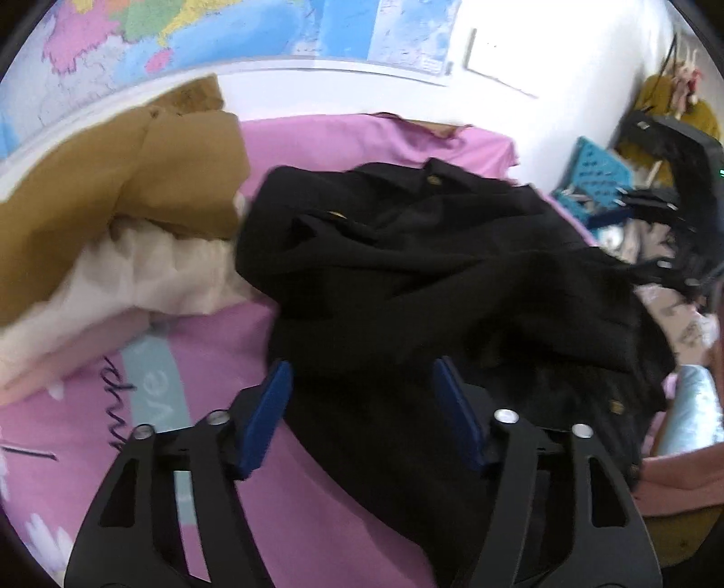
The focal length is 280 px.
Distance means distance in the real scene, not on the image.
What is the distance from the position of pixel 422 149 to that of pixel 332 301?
1.209 feet

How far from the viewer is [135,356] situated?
6.20 inches

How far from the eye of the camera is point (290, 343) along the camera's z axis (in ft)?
0.581

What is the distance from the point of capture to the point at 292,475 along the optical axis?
0.434ft

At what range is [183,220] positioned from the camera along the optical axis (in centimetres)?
15.4

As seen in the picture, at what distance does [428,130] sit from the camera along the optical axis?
0.387 metres

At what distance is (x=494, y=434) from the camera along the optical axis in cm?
6.9

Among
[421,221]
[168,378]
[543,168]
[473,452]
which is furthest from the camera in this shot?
[543,168]

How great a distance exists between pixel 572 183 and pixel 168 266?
41.36 inches

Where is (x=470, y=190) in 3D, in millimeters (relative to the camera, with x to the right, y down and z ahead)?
(143, -139, 319)

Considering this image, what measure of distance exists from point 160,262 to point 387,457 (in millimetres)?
185

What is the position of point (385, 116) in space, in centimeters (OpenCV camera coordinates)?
(4.1, -28.5, 36.5)

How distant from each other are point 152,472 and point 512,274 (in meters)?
0.202

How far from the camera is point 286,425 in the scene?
153mm

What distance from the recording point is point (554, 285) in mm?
146

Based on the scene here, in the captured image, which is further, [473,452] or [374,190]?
[374,190]

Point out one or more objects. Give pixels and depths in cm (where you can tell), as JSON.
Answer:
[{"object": "large black jacket", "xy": [444, 289]}, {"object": "world map", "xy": [226, 35]}, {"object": "blue plastic basket", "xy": [597, 177]}, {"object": "pink bed sheet", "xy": [343, 140], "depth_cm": 36.4}]

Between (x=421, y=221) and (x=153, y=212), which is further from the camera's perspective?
(x=421, y=221)
